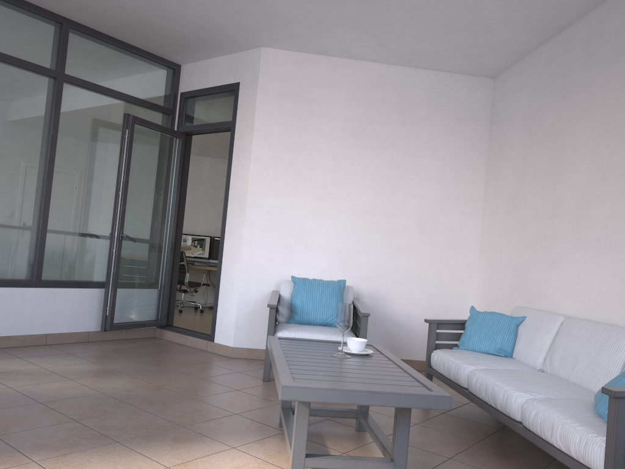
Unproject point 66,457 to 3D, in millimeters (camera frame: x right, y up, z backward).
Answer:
(-1097, -993, -2417)

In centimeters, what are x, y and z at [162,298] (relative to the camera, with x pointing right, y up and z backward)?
(-154, -66, -556)

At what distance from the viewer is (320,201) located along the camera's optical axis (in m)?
5.09

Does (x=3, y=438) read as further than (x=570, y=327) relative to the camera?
No

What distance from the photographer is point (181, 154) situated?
563cm

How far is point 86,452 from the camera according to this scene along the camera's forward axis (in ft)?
8.15

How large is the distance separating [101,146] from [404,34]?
298 centimetres

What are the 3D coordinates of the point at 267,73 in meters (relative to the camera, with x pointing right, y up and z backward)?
(-0.43, 1.51, -5.07)

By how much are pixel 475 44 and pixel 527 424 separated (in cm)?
320

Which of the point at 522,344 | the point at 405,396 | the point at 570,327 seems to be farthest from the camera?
the point at 522,344

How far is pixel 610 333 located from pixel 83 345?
4193 mm

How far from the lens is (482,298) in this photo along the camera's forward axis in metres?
5.12

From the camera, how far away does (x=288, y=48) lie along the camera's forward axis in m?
5.05

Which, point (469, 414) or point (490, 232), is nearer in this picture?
point (469, 414)

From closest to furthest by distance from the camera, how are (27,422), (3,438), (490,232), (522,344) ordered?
(3,438)
(27,422)
(522,344)
(490,232)

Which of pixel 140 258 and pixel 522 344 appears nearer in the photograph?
pixel 522 344

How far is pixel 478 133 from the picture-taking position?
209 inches

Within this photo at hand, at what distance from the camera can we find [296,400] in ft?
7.04

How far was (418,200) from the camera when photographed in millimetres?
5207

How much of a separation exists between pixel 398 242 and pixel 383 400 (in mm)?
3090

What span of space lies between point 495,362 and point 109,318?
3.35 m

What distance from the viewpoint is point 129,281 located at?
17.0 feet

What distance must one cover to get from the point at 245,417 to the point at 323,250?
2.14 m
